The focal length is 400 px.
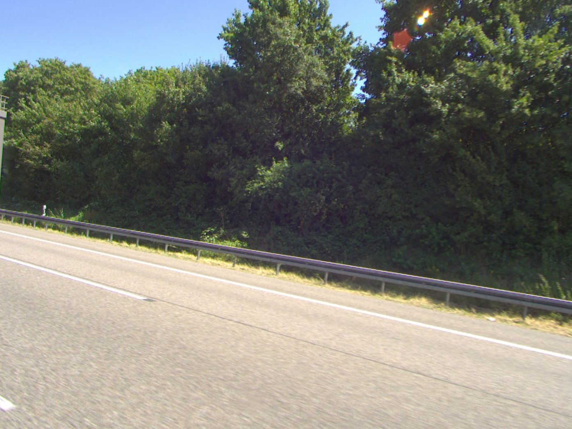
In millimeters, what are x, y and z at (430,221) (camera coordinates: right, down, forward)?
(5898, 288, 16529)

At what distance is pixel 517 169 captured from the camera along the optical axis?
1503cm

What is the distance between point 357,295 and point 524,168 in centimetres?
801

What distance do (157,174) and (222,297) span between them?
19.1 metres

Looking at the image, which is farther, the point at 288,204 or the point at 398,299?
the point at 288,204

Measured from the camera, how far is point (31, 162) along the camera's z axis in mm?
30264

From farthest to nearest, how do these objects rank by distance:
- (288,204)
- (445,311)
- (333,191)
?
1. (288,204)
2. (333,191)
3. (445,311)

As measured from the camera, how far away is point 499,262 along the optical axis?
14.6 m

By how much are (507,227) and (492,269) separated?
64.8 inches

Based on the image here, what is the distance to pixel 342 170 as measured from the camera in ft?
65.2

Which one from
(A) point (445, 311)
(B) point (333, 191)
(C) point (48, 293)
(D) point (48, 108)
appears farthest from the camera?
(D) point (48, 108)

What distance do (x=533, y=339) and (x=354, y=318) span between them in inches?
156

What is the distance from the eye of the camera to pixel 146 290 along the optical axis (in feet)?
26.9

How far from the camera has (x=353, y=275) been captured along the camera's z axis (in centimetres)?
1313

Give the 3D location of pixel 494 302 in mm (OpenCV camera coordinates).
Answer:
(6690, 2739, 12914)

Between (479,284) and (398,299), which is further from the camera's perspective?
(479,284)

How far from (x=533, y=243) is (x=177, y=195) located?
1921 centimetres

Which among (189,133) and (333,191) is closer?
(333,191)

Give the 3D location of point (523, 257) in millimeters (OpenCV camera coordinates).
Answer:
(8592, 1493, 14624)

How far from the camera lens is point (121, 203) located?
2730 cm

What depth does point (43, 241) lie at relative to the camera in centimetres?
1608

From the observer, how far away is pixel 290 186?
1973 cm

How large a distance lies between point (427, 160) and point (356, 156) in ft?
16.0
